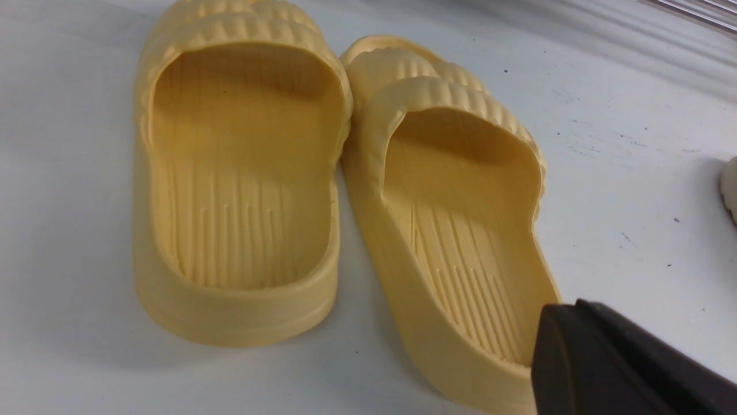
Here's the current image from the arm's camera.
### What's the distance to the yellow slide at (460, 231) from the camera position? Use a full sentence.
The depth of the yellow slide at (460, 231) is 266 millimeters.

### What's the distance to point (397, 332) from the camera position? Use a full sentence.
The depth of point (397, 332) is 230 millimeters.

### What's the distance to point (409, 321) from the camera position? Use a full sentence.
The depth of point (409, 321) is 214 millimeters.

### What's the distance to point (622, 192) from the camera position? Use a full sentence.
The depth of point (622, 192) is 367 millimeters.

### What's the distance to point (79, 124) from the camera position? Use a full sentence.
The depth of point (79, 124) is 257 millimeters.

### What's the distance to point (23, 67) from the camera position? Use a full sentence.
The depth of point (23, 67) is 271 millimeters.

